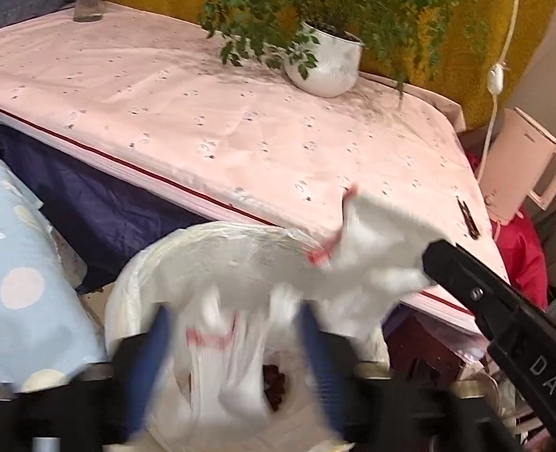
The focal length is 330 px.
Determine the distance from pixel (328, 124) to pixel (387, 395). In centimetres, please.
53.5 cm
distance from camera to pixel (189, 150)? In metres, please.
0.378 m
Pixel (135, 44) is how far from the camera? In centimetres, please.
63.4 cm
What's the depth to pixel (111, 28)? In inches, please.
27.9 in
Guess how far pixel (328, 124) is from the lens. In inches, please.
21.9 in
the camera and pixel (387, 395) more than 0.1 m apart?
nope
